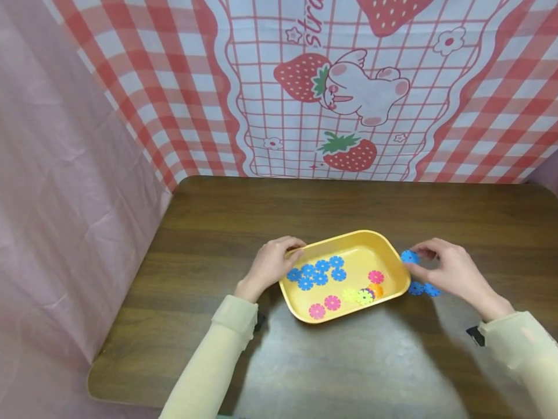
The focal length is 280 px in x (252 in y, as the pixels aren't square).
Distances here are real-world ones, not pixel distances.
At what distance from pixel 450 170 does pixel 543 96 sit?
238mm

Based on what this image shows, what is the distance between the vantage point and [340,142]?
65.2cm

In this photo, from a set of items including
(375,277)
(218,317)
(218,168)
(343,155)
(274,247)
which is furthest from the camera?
(218,168)

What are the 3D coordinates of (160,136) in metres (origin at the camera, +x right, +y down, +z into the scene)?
(-0.289, -0.196, 0.693)

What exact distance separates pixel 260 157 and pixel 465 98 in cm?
46.5

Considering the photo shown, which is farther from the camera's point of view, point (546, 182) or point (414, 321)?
point (546, 182)

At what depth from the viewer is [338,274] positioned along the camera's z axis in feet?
1.986

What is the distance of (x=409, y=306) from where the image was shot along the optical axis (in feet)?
1.826

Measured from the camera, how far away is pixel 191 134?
0.696 metres

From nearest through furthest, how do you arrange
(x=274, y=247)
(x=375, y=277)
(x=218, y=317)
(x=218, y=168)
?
(x=218, y=317), (x=274, y=247), (x=375, y=277), (x=218, y=168)

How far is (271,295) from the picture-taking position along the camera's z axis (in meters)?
0.591

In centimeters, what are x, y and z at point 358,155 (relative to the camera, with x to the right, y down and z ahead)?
(19.4, -14.7, 68.6)

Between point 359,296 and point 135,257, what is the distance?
0.490 metres

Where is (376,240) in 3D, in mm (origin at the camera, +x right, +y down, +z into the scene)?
(216, 75, 622)

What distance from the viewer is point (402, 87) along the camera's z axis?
0.514 m

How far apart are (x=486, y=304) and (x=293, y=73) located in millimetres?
520

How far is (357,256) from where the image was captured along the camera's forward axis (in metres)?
0.622

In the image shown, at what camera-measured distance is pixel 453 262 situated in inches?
17.21

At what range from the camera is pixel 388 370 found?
48.8 centimetres

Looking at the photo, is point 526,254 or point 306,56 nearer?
point 306,56

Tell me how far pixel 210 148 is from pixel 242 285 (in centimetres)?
41.4

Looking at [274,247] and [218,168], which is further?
[218,168]

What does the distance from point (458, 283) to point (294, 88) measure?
0.468 metres
